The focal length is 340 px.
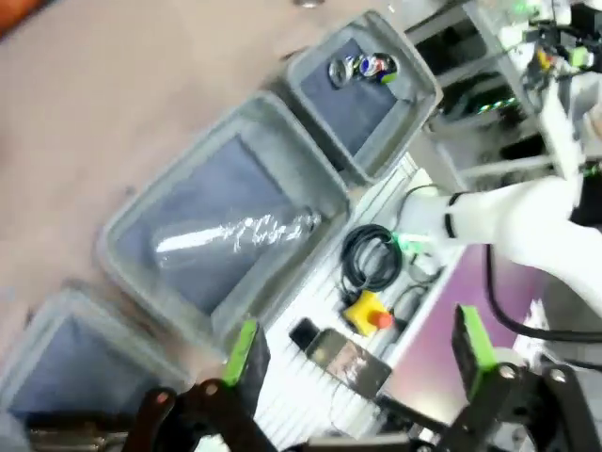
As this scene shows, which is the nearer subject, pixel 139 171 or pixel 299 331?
pixel 139 171

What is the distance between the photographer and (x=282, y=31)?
521mm

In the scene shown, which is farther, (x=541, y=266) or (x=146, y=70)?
(x=541, y=266)

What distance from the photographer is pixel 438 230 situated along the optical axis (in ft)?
2.345

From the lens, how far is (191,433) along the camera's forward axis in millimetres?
93

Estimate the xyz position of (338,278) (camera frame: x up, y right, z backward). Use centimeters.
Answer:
(-10.2, 8.1, -73.5)

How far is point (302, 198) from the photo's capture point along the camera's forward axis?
1.701 feet

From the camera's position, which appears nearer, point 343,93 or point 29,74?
point 29,74

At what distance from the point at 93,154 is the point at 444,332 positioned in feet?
2.771

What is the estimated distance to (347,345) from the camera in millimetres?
622

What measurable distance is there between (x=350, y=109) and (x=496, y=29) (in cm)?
127.5

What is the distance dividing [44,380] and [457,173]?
2.164 metres

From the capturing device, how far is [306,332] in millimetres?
694

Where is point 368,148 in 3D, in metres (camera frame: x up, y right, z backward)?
(0.148, 0.120, -0.591)

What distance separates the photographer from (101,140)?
0.389m

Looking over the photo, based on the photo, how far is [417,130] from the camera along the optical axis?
553mm

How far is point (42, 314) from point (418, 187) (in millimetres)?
829

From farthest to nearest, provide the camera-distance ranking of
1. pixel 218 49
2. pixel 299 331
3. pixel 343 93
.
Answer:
pixel 299 331 > pixel 343 93 > pixel 218 49

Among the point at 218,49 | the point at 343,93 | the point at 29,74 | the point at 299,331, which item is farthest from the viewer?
the point at 299,331

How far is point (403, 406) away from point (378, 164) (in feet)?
1.428

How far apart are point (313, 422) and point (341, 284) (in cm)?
33.0

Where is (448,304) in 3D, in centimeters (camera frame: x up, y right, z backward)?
(-19.0, 38.0, -81.5)

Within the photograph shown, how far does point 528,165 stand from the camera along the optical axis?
4.990ft
